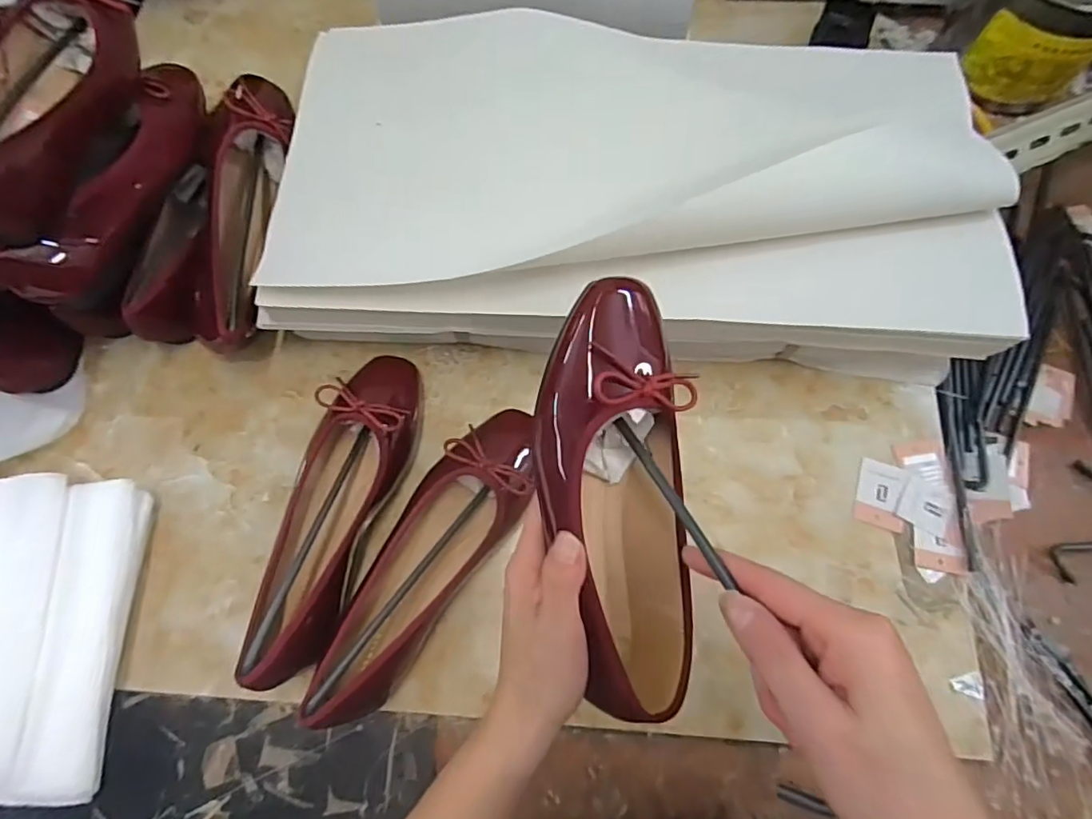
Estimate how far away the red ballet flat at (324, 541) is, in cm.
40.6
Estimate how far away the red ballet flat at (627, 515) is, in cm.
30.5
